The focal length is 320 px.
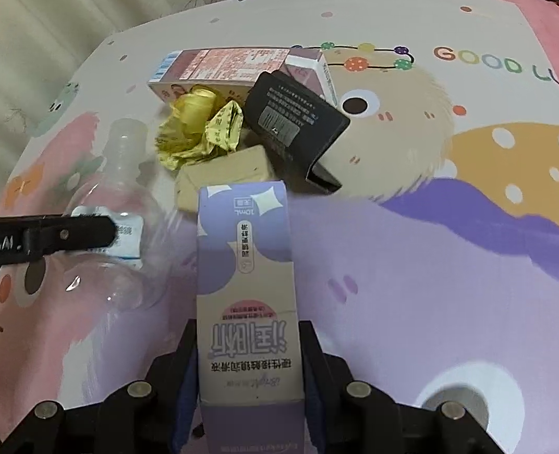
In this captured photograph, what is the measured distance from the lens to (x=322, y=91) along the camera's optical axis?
0.598 feet

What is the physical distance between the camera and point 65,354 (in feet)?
0.630

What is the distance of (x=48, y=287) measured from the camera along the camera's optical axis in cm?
22.8

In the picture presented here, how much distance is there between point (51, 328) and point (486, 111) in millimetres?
377

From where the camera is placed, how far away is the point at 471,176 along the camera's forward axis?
0.167 meters

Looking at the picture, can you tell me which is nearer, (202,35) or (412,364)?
(412,364)

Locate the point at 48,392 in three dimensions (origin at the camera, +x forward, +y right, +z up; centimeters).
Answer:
(18.2, -18.4, -13.3)

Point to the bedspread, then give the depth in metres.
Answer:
(442,280), 0.149 metres

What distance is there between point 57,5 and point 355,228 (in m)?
0.653

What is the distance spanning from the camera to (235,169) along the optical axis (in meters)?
0.184

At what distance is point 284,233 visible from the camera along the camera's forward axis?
0.116 meters

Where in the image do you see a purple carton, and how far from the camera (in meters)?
(246, 280), 0.108 meters

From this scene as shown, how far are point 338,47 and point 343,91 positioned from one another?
6.5cm

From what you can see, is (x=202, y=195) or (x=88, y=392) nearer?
(x=202, y=195)

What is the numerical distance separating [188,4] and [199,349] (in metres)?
0.927

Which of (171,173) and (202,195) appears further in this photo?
(171,173)

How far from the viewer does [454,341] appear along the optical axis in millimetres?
134

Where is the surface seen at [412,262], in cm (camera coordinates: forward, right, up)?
(15.8, 7.0, -1.8)

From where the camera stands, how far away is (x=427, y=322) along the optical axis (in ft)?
0.467
